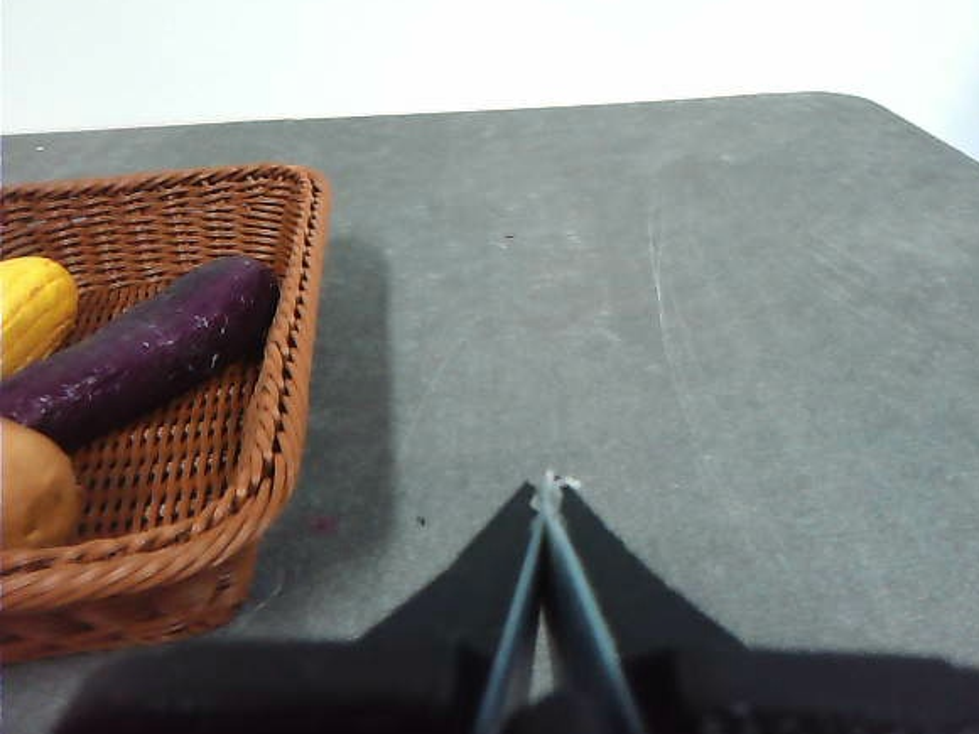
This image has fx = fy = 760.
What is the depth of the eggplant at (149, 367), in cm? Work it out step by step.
Real size ~ 3.9 cm
Opposite edges: (121, 316), (168, 401)
Size in pixels = sqrt((168 - 121)**2 + (401 - 316)**2) = 97 px
Distance from the camera = focal length * real size / size in pixels = 760 * 3.9 / 97 = 30.6 cm
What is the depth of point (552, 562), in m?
0.108
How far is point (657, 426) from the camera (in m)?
0.334
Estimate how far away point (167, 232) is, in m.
0.406
